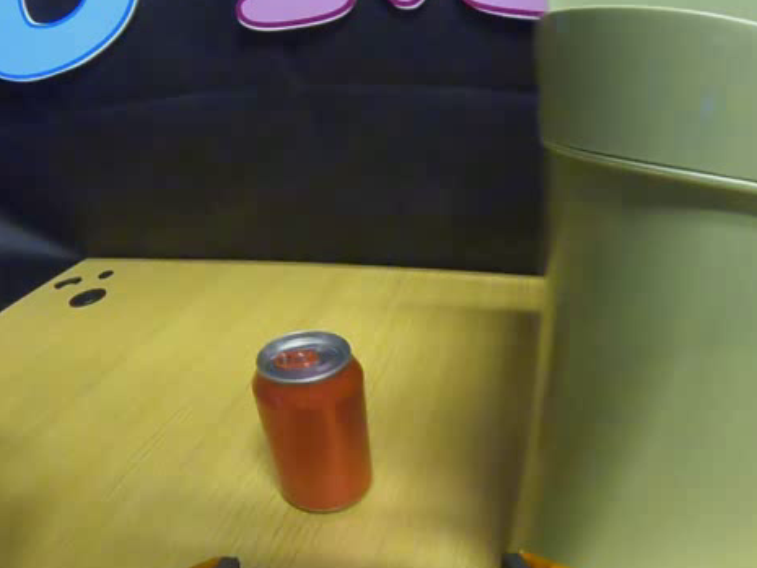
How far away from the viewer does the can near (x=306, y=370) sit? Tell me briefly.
About 289 mm.
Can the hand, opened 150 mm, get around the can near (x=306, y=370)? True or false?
true
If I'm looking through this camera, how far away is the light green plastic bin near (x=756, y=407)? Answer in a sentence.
I'd estimate 123 mm.
